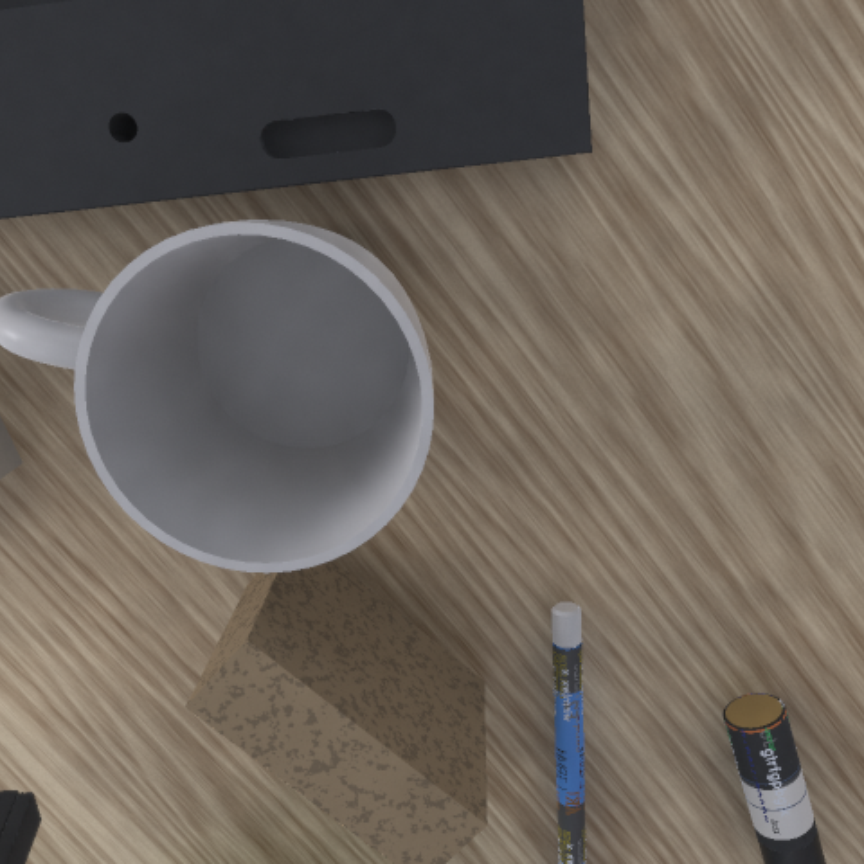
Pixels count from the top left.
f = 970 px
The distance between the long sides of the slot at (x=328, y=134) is 0.009 meters.
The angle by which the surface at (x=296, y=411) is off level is 0°.
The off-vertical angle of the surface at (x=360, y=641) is 0°.
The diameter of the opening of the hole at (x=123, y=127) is 0.007 meters.
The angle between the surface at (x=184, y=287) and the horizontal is 82°.
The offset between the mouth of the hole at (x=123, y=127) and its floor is 0.013 meters.
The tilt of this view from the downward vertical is 17°.
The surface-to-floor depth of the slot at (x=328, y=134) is 0.004 meters.
